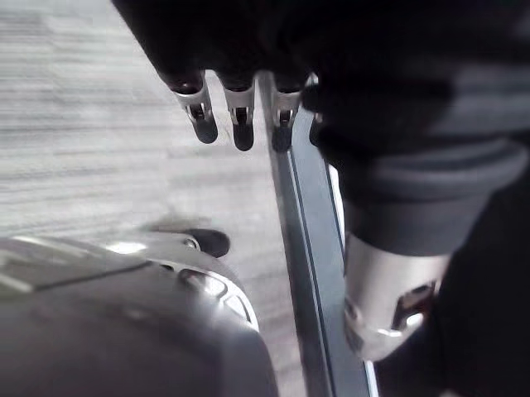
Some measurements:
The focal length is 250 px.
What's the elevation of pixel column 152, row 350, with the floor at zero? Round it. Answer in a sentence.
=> Pixel column 152, row 350 is 19 in above the floor.
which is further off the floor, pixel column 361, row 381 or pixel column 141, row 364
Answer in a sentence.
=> The one that's higher is pixel column 141, row 364.
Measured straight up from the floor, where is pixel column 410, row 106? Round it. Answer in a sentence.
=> Relative to the floor, the height of pixel column 410, row 106 is 23 in.
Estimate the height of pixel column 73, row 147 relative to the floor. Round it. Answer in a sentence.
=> Pixel column 73, row 147 is 0 in above the floor.
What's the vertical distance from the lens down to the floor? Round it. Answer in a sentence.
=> The camera is 25 in above the floor.
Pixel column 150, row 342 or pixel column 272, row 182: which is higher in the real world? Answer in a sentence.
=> The one that's higher is pixel column 150, row 342.
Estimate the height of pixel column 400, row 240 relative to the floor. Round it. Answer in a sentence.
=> Pixel column 400, row 240 is 22 in above the floor.
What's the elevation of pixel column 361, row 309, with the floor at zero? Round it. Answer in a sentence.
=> Measured up from the floor, pixel column 361, row 309 is at 21 in.
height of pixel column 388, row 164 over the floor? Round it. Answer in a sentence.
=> Relative to the floor, the height of pixel column 388, row 164 is 23 in.
